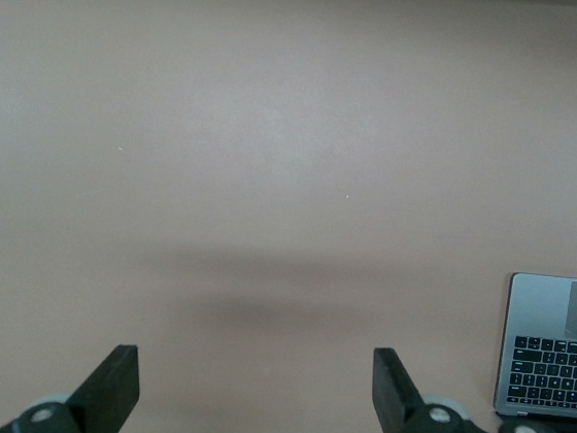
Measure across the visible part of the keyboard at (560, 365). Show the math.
Actual span: about 9.8 cm
Edge pixels: (557, 406), (563, 341)
Span in pixels = sqrt((563 - 557)^2 + (406 - 341)^2) = 65 px
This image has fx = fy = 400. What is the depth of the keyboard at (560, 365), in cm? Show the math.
Depth = focal length * actual span / span in pixels = 400 * 9.8 / 65 = 60.3 cm
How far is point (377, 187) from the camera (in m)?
0.569
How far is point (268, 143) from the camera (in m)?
0.565
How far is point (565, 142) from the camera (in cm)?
56.4
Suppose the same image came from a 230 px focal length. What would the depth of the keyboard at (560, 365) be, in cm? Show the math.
Depth = focal length * actual span / span in pixels = 230 * 9.8 / 65 = 34.7 cm
